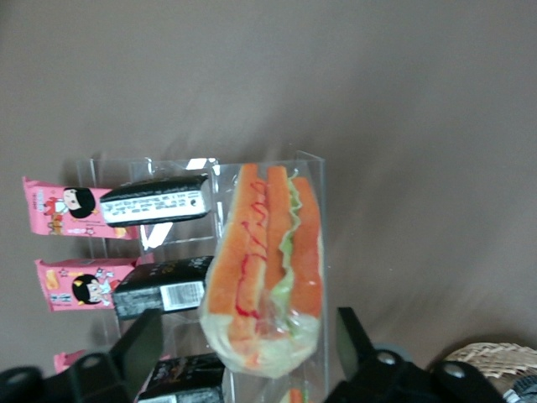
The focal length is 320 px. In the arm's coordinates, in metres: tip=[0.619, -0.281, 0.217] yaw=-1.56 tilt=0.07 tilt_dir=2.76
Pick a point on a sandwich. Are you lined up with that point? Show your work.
Sandwich: at (267, 269)
Spot straight below the gripper: (251, 313)
Offset right in the picture ≈ 0.008 m
Offset up in the picture ≈ 0.024 m
Picture right, in the arm's axes = (cos(yaw), sin(yaw)) = (cos(-1.56), sin(-1.56)) = (0.011, -1.000)
Picture up, in the arm's axes = (-sin(yaw), cos(yaw)) = (1.000, 0.011)
Move = offset right × picture right + offset up × picture up = 0.008 × (0.011, -1.000) + 0.024 × (1.000, 0.011) = (0.024, -0.008) m
New position = tip + move = (0.619, -0.281) + (0.024, -0.008) = (0.643, -0.289) m
Distance to move = √(0.024² + (-0.008)²) = 0.025 m
Lined up (within 0.02 m)? 0.025 ≥ 0.02, so no
